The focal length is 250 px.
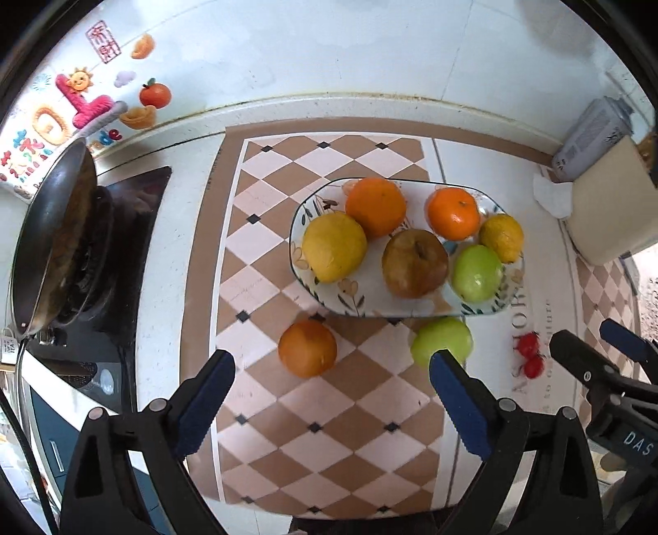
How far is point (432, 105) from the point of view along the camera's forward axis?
29.2cm

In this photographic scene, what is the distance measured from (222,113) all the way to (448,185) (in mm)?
348

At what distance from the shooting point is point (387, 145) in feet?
1.05

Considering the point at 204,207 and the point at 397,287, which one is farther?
the point at 204,207

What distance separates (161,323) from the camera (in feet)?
0.89

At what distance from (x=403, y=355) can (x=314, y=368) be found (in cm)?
10.0

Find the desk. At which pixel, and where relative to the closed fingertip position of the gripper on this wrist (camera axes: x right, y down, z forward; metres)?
(181, 255), offset (-0.198, -0.066, 0.161)

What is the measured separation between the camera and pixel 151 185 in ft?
1.06

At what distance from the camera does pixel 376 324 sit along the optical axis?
0.26 metres

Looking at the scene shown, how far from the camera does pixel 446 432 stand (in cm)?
22.6

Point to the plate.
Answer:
(370,305)

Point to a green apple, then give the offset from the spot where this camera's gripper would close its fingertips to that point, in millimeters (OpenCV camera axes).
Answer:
(442, 343), offset (101, 22, 76)

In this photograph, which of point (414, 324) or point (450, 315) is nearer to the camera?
point (450, 315)

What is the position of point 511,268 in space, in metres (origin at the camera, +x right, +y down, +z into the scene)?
(0.218, -0.013, 0.248)

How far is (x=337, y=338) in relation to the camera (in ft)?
0.85

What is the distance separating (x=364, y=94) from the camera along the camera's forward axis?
0.29 metres

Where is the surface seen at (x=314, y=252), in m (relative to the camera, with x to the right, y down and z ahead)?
(-0.014, -0.024, 0.222)

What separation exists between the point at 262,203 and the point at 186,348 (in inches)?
8.05

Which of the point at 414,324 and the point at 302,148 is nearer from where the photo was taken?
the point at 414,324

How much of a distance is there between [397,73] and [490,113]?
6.95 inches
